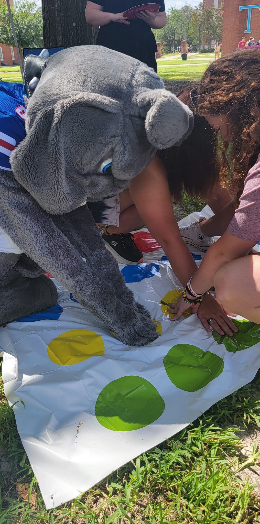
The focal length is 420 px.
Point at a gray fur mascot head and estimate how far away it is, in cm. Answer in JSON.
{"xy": [94, 127], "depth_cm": 105.8}
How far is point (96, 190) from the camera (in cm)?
116.3
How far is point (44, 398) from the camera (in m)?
1.250
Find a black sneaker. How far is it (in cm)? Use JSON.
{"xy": [122, 248], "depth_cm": 193.7}
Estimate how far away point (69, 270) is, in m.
1.214
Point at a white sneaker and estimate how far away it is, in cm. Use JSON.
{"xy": [196, 237], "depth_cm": 201.2}
